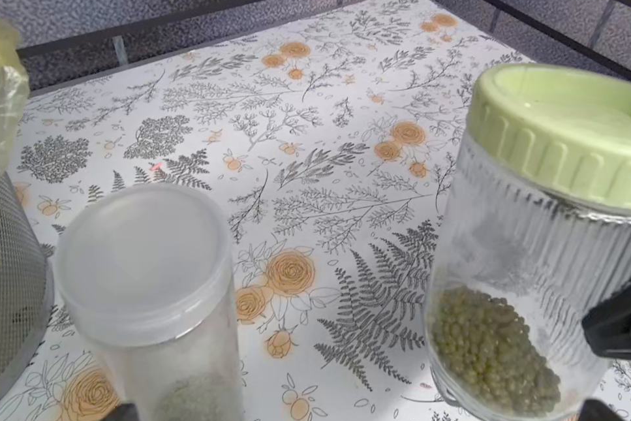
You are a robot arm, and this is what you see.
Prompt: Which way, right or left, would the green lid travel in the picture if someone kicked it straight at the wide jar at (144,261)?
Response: Left.

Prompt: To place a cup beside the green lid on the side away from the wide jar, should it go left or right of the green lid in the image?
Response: Right.

